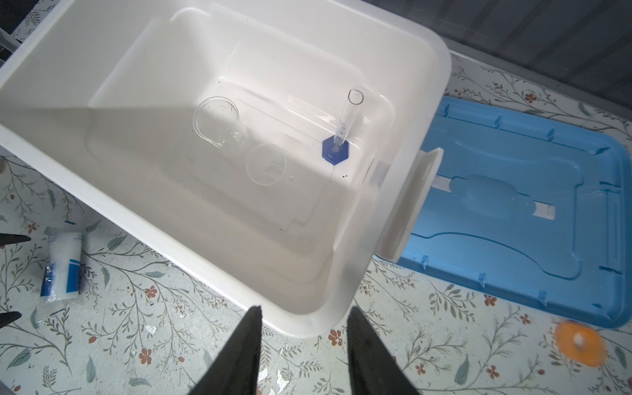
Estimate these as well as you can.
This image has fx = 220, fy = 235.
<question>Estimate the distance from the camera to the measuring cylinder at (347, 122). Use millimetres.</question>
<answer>Estimated at 245 mm.</answer>
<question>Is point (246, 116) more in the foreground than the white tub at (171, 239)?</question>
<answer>no</answer>
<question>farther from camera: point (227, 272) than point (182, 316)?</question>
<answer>no</answer>
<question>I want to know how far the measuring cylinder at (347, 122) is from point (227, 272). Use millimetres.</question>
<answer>Estimated: 185 mm.</answer>
